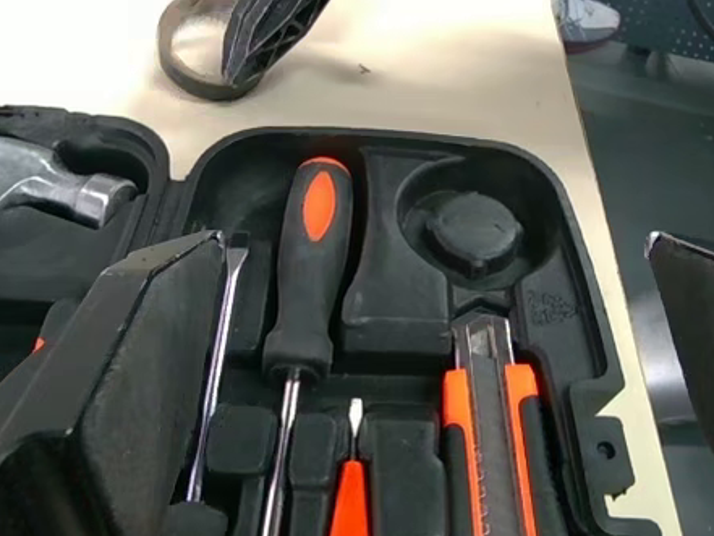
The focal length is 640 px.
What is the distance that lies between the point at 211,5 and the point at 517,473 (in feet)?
0.85

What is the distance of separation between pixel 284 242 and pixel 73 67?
0.15 meters

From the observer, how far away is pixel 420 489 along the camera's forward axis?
0.573ft

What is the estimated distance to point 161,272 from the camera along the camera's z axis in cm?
8.1

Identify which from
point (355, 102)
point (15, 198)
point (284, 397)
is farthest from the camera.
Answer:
point (355, 102)

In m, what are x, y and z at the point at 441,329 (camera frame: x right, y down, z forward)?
(0.027, 0.019, 0.206)

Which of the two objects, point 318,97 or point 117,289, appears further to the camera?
point 318,97

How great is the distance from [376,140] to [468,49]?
0.12 m

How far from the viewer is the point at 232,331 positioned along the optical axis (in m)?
0.21

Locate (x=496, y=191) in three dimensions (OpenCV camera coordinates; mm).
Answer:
(55, -30, 248)

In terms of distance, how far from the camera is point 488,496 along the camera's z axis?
0.17 m

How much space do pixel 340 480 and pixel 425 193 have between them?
0.11m

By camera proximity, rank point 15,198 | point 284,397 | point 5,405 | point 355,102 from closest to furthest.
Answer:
point 5,405 < point 284,397 < point 15,198 < point 355,102

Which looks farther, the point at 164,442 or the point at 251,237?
the point at 251,237

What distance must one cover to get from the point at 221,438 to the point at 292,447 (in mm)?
20

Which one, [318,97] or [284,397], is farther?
[318,97]

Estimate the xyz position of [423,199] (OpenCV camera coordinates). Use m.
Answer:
(0.025, -0.026, 0.242)

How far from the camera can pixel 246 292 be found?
0.720 feet

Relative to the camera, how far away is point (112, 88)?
0.936 ft

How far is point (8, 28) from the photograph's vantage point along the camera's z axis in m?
0.30

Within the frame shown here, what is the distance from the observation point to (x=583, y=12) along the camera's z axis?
1.13 m

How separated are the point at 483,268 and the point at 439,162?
0.05m

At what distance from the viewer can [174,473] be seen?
84 millimetres
